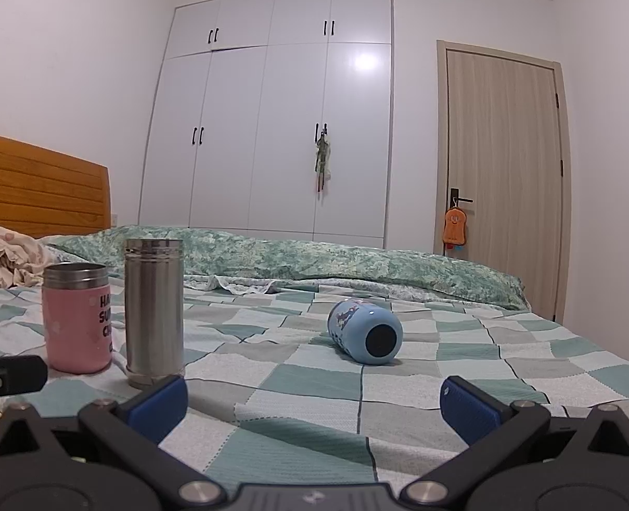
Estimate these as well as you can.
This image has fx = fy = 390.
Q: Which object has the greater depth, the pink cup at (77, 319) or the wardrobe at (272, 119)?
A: The more distant is the wardrobe.
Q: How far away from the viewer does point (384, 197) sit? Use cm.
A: Somewhere near 231.1 centimetres.
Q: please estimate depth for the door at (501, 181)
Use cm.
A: That's 218.9 centimetres.
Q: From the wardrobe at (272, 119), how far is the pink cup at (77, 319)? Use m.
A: Roughly 2.304 metres.
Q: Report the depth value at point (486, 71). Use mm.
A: 2201 millimetres or so.
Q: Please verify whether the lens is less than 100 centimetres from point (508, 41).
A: No.
